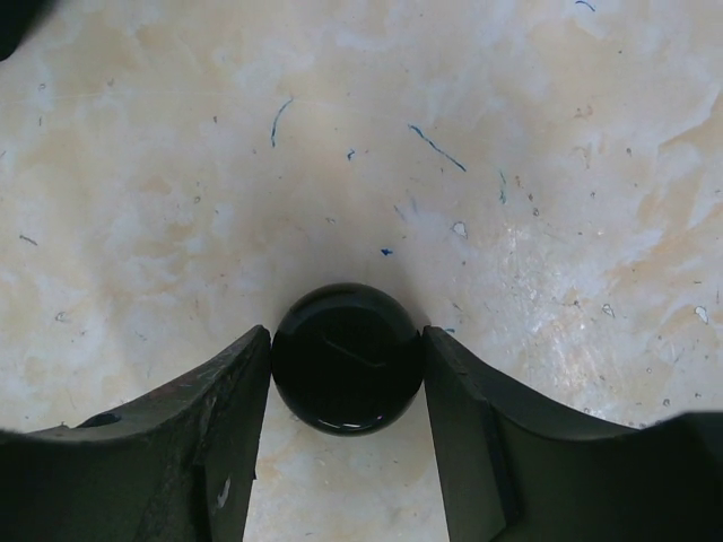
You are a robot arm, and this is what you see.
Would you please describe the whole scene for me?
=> Two dark gripper fingers reach in from the bottom corners, with a shiny, round black object between their tips. Behind them is a cream and tan mottled surface scattered with small blue marks and chips. Part of something dark is also visible in the top left corner.
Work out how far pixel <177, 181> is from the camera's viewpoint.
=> 15.6 centimeters or so.
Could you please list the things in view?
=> A round, glossy black object, two dark gripper fingers, a marked cream and tan surface, and part of something dark in the top left corner.
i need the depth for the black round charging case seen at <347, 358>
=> It's about 13.7 centimeters away.
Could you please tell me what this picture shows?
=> A glossy, round black object sits between the two dark fingers of a gripper, above a pale, mottled surface with blue marks.
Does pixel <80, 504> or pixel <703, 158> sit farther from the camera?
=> The farther one is pixel <703, 158>.
